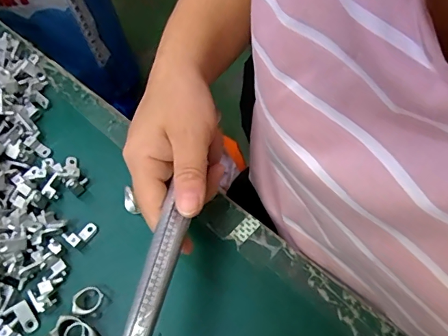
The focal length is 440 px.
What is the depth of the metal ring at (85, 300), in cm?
31.9
